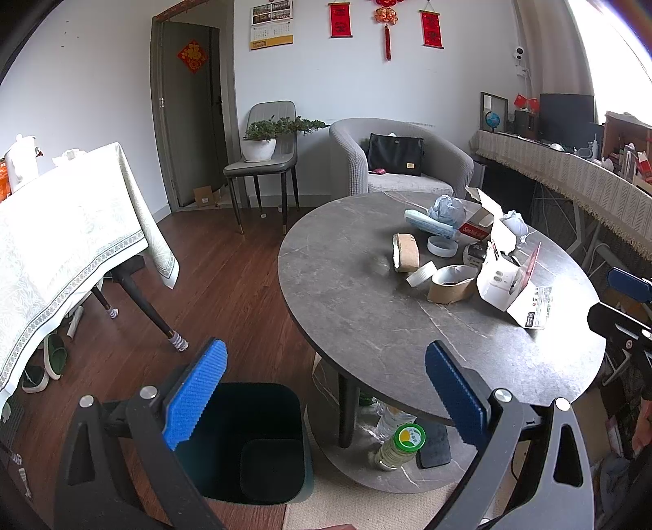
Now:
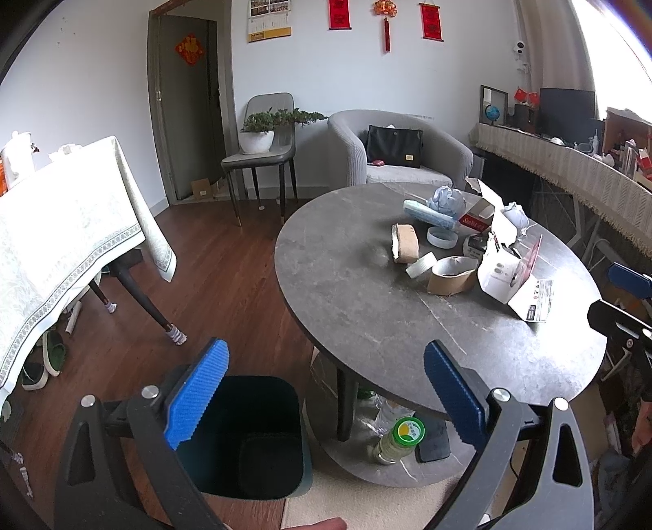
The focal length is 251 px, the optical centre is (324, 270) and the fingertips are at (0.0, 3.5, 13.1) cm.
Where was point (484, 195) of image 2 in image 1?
[483, 204]
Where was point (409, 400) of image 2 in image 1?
[410, 406]
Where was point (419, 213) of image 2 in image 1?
[419, 222]
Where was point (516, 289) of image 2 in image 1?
[514, 296]
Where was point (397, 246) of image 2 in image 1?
[398, 256]
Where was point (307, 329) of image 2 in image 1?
[310, 336]
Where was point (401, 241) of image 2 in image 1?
[402, 251]
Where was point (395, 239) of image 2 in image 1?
[396, 248]
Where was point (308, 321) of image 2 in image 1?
[311, 328]
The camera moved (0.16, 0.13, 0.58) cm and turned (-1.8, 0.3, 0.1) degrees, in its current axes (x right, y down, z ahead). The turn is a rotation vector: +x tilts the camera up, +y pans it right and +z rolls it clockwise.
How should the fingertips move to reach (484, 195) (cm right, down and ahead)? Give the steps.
Same point in image 1: (483, 204)
Lens distortion: too large to triangulate
Depth by eye ≈ 24.6 cm
Right of the camera ≈ 19.1 cm
Down from the camera ≈ -8.9 cm
Offset = (right, down, depth) − fingertips = (19.1, -8.9, 24.6) − (0.0, 3.5, 13.1) = (19.1, -12.4, 11.5) cm
Between the fingers? no
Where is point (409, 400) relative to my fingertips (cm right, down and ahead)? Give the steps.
Same point in image 1: (410, 406)
Lens distortion: too large to triangulate
Depth by eye ≈ 13.6 cm
Right of the camera ≈ 5.4 cm
Down from the camera ≈ 8.2 cm
Offset = (right, down, depth) − fingertips = (5.4, 8.2, 13.6) − (0.0, 3.5, 13.1) = (5.4, 4.7, 0.5) cm
Between the fingers? no
